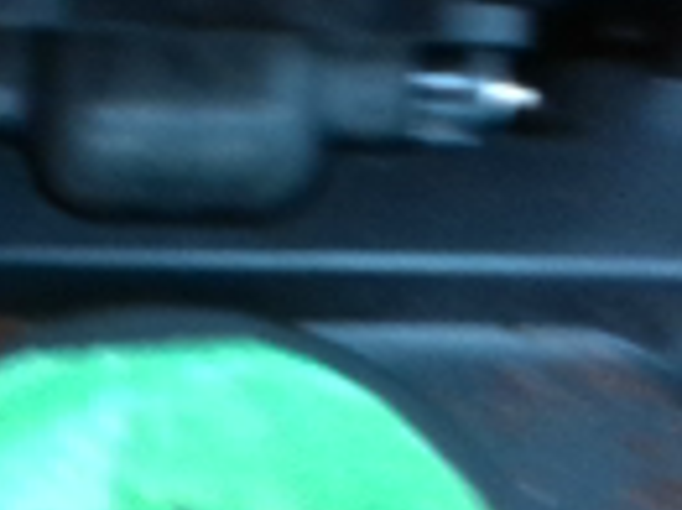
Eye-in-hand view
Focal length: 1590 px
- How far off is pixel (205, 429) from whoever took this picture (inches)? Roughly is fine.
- 5 in
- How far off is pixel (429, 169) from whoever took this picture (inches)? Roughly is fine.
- 5 in
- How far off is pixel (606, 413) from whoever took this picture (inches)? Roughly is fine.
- 5 in
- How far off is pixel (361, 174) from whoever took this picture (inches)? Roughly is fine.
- 5 in
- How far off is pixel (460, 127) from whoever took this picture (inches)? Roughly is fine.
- 5 in
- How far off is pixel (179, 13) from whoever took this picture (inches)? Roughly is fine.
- 4 in
